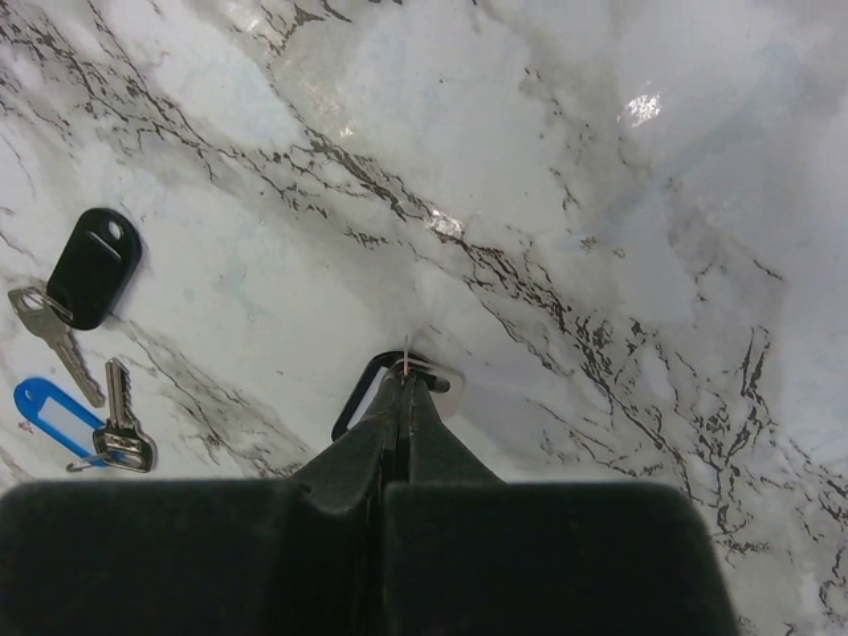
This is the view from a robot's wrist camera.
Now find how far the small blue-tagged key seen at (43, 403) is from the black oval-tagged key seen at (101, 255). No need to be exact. The real-world distance between the black oval-tagged key seen at (101, 255) and the small blue-tagged key seen at (43, 403) is approximately 9 cm.
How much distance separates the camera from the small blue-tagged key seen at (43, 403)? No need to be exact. The estimated depth of the small blue-tagged key seen at (43, 403) from the camera is 21 cm.
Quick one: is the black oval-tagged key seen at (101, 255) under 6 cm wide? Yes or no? Yes.
